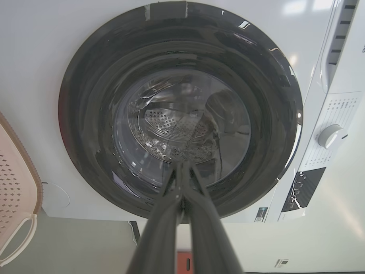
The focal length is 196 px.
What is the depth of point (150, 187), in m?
0.520
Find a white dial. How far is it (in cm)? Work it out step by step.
Position in the image: (332, 135)
Edges: (323, 147), (340, 126)
Span in pixels = sqrt((340 - 323)^2 + (147 - 126)^2) = 27 px
Actual span: about 5.7 cm
Depth = focal length * actual span / span in pixels = 196 * 5.7 / 27 = 41.4 cm
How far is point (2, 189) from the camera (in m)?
0.443
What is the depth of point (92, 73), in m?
0.355
